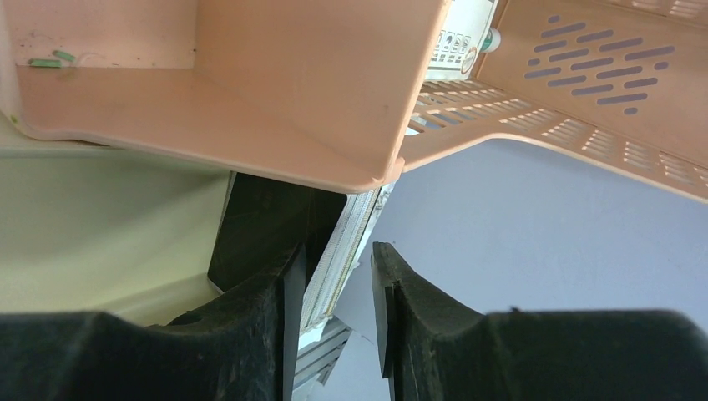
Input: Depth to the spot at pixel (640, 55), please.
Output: 9.7in
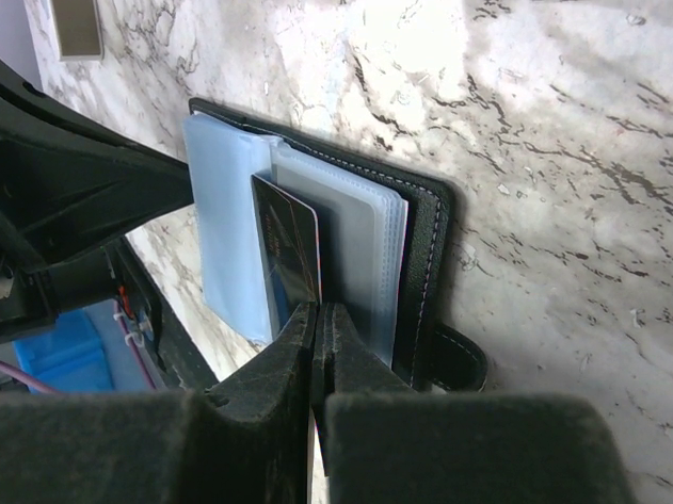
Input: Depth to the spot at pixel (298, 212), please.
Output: 6.0in
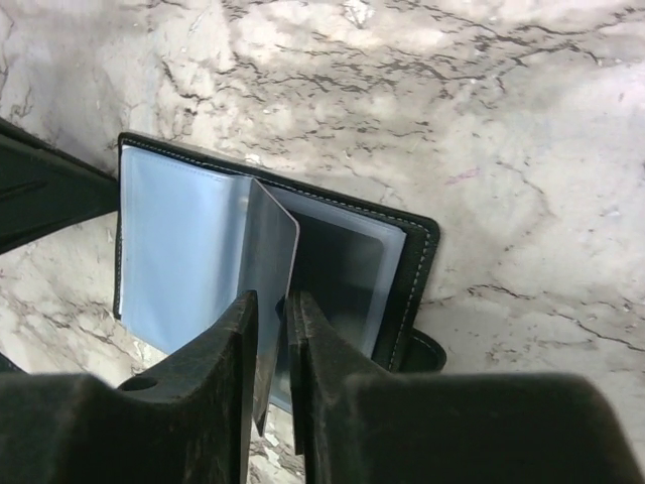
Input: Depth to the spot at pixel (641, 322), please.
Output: 5.2in
